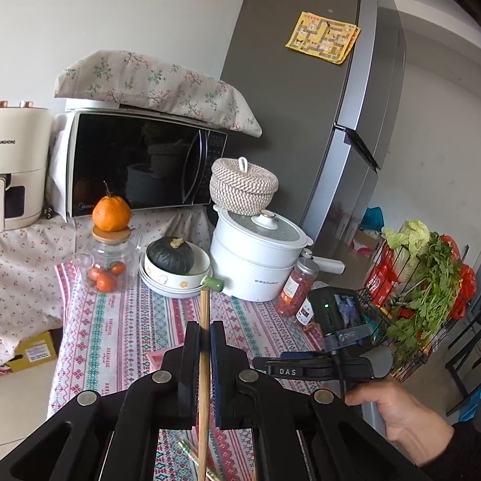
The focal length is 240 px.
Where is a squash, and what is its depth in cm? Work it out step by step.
Location: (170, 254)
Endpoints: (147, 248), (194, 260)
Apparent size = sqrt((194 - 147)**2 + (260 - 248)**2) = 49 px
Physical size ~ 10.8 cm
Depth = focal length * physical size / apparent size = 240 * 10.8 / 49 = 52.9 cm
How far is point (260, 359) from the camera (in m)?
0.303
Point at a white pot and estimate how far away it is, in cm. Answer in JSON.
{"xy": [255, 252], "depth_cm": 51.6}
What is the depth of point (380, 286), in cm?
53.6
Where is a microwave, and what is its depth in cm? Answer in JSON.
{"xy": [154, 159], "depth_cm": 57.9}
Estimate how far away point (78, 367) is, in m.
0.337
